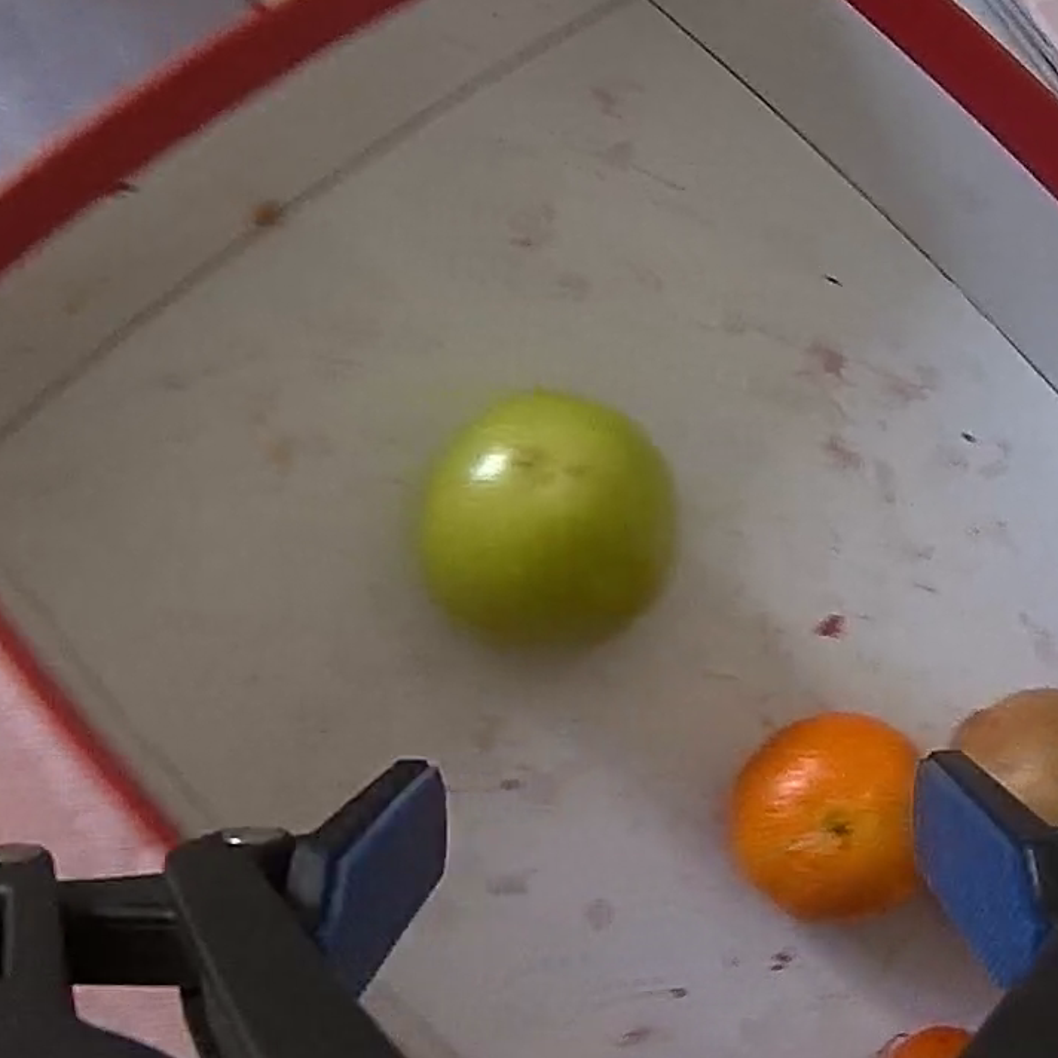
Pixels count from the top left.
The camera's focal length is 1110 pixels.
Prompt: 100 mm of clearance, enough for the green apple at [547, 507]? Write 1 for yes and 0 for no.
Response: 1

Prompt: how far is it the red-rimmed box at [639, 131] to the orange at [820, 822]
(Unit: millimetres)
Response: I'd say 169 mm.

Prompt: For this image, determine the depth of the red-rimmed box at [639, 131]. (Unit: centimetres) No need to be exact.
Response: Its depth is about 26 cm.

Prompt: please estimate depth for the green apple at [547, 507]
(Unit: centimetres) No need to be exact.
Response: Close to 18 cm.

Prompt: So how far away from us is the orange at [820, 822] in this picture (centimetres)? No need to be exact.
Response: About 19 cm from the camera.

